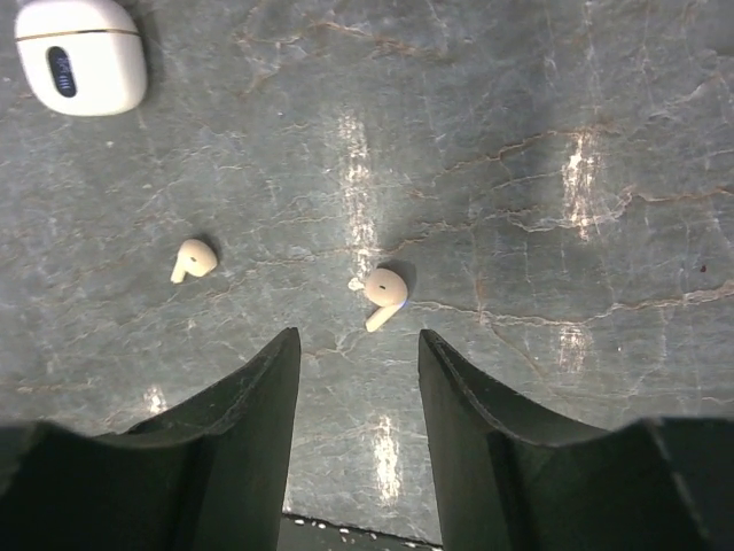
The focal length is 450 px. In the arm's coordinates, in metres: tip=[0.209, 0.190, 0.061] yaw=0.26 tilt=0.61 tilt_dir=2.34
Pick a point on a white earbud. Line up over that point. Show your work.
White earbud: at (385, 287)
Spot straight below the gripper: (389, 297)
Error right in the image ≈ -0.002 m
Error up in the image ≈ 0.004 m
Image right, in the arm's axes = (cos(yaw), sin(yaw)) = (cos(0.26), sin(0.26)) = (0.966, 0.257)
Image up, in the arm's axes = (-sin(yaw), cos(yaw)) = (-0.257, 0.966)
Move = error right × image right + error up × image up = -0.002 × (0.966, 0.257) + 0.004 × (-0.257, 0.966) = (-0.003, 0.003) m
Target = tip + move = (0.209, 0.190) + (-0.003, 0.003) = (0.206, 0.193) m
Length of the move = √((-0.003)² + 0.003²) = 0.004 m
Lined up already (within 0.02 m)? 0.004 < 0.02, so yes
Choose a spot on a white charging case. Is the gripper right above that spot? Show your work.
White charging case: at (80, 46)
Spot straight below the gripper: (389, 297)
Error right in the image ≈ -0.121 m
Error up in the image ≈ 0.096 m
Image right, in the arm's axes = (cos(yaw), sin(yaw)) = (cos(0.26), sin(0.26)) = (0.966, 0.257)
Image up, in the arm's axes = (-sin(yaw), cos(yaw)) = (-0.257, 0.966)
Move = error right × image right + error up × image up = -0.121 × (0.966, 0.257) + 0.096 × (-0.257, 0.966) = (-0.142, 0.062) m
Target = tip + move = (0.209, 0.190) + (-0.142, 0.062) = (0.067, 0.252) m
Length of the move = √((-0.142)² + 0.062²) = 0.155 m
Lined up (within 0.02 m)? 0.155 ≥ 0.02, so no
